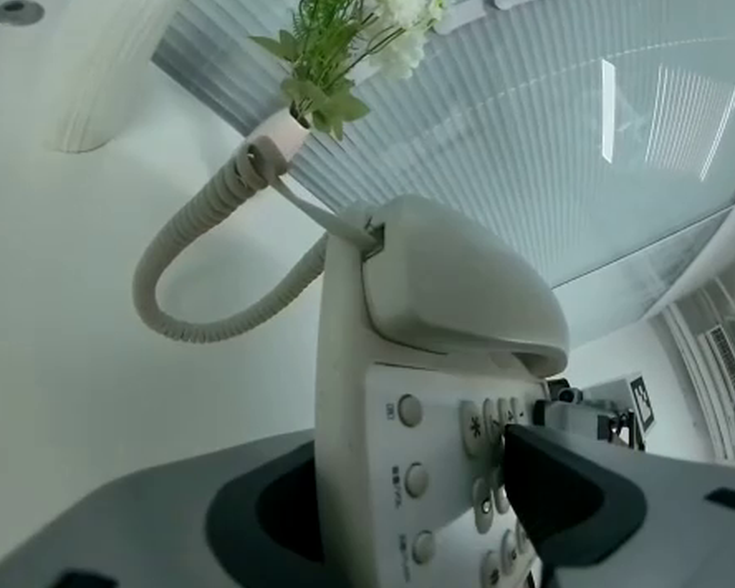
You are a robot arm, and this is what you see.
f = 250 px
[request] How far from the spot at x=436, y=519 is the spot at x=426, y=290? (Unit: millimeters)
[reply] 65 millimeters.
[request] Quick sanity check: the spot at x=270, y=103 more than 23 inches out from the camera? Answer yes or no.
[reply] No.
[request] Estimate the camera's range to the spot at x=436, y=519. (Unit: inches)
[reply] 2 inches.
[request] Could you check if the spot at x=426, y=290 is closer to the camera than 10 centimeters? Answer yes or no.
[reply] Yes.
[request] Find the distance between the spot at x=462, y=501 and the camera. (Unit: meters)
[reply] 0.06 meters.
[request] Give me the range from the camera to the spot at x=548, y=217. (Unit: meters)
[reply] 0.55 meters.
